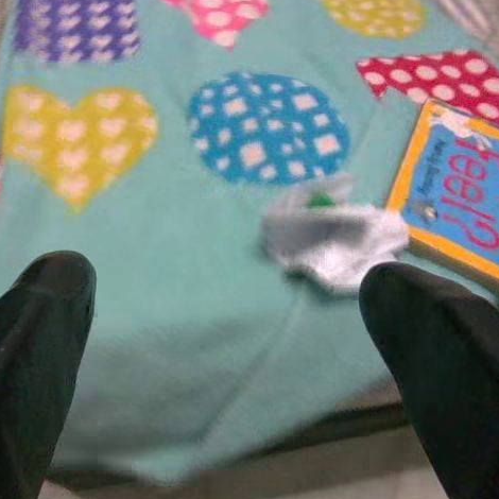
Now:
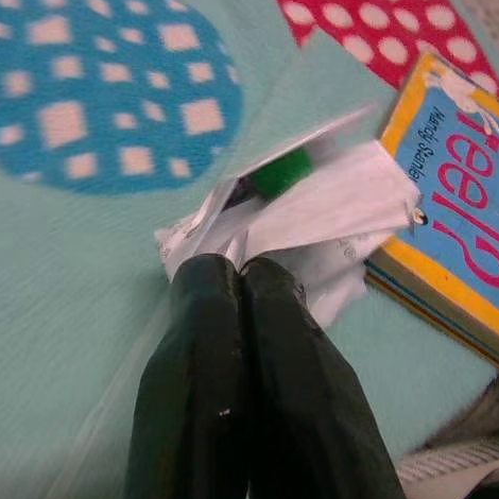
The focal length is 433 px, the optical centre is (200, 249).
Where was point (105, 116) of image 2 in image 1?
[274, 147]
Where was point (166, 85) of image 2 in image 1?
[303, 128]
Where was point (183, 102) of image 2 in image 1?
[314, 137]
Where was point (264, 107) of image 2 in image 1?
[362, 135]
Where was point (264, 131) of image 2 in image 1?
[365, 148]
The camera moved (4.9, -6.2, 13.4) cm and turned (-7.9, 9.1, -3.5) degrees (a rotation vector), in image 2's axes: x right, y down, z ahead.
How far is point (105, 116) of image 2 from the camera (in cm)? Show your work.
In image 1: (274, 147)
Lens distortion: small
Corrected for the turn = (274, 147) rotated by (7.9, -9.1, 3.5) degrees = (214, 86)
Parallax in x = 214 - 105 = 109 px
Pixels from centre = 214 - 200 = 14 px
Depth = (focal length · move right - pixels from centre · move ahead) / parallax = (433 · 4.9 - 14 · 13.4) / 109 = (2121.7 - 187.6) / 109 = 1934.1 / 109 = 17.7 cm
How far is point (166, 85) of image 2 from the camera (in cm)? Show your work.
In image 1: (303, 128)
Lens distortion: small
Corrected for the turn = (303, 128) rotated by (7.9, -9.1, 3.5) degrees = (245, 70)
Parallax in x = 245 - 166 = 79 px
Pixels from centre = 245 - 200 = 45 px
Depth = (focal length · move right - pixels from centre · move ahead) / parallax = (433 · 4.9 - 45 · 13.4) / 79 = (2121.7 - 603) / 79 = 1518.7 / 79 = 19.2 cm
